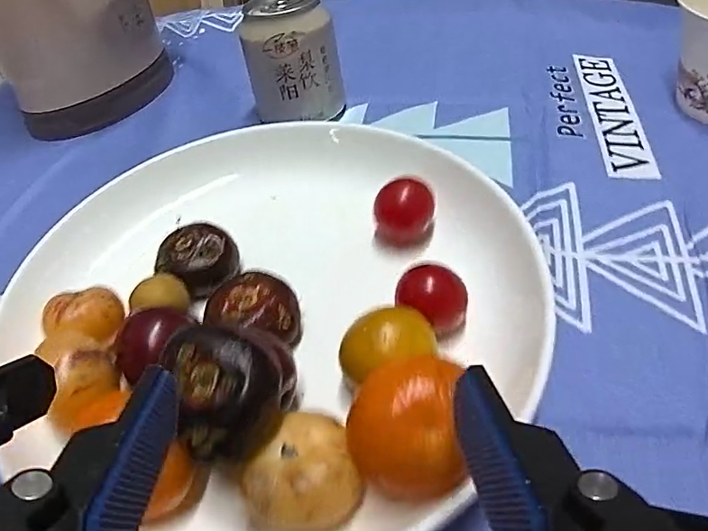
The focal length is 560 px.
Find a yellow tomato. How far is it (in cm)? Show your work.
Position in the image: (388, 341)
Edge pixels: (339, 362), (428, 322)
Apparent size = sqrt((428 - 339)^2 + (362 - 322)^2) = 98 px
True size ≈ 3.5 cm
Depth = focal length * true size / apparent size = 560 * 3.5 / 98 = 20.0 cm
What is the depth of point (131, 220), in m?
0.309
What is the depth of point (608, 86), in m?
0.374
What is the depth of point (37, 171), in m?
0.419
